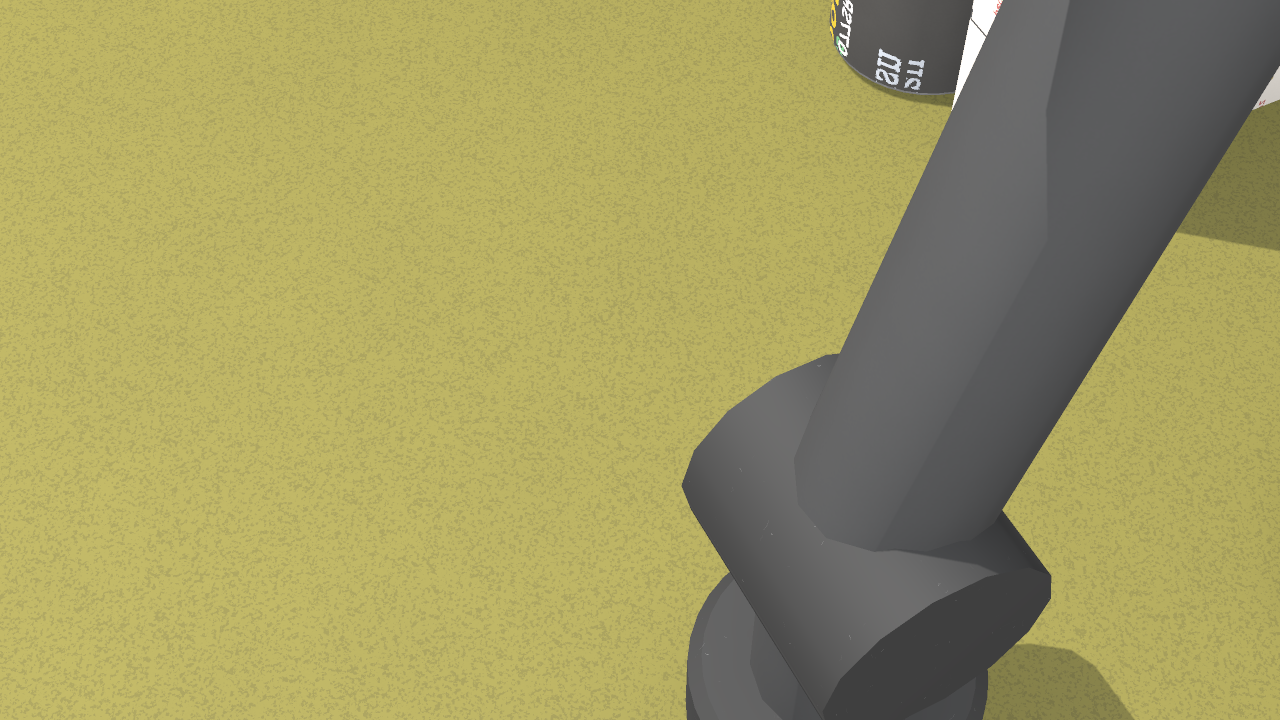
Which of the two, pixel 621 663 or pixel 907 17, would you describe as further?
pixel 907 17

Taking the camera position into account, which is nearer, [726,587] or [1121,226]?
[1121,226]

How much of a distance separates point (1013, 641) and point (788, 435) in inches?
3.19

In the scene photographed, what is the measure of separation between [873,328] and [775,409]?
0.186ft

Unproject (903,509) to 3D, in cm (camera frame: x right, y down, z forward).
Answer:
(5.9, 3.4, 38.5)

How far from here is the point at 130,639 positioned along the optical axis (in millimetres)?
531

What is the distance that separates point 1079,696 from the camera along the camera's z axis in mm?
518

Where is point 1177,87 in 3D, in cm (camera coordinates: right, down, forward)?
(9.3, -4.7, 29.7)

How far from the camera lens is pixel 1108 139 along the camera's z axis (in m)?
0.306

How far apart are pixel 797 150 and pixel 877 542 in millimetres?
284

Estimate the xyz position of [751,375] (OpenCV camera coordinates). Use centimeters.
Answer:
(3.8, 0.5, 58.9)

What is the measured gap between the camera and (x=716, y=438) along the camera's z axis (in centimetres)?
42.7

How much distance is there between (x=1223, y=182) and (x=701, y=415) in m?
0.223

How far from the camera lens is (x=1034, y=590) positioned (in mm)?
413

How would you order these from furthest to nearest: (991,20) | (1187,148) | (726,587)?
(991,20)
(726,587)
(1187,148)

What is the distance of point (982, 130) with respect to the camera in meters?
0.324

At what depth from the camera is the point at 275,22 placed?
69.3 cm

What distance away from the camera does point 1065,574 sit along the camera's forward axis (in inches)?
21.36

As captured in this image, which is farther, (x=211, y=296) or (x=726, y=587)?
(x=211, y=296)

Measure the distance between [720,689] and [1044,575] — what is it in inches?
4.41

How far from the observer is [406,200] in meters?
0.636

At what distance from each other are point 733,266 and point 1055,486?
139mm

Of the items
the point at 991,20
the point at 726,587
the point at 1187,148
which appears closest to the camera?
the point at 1187,148
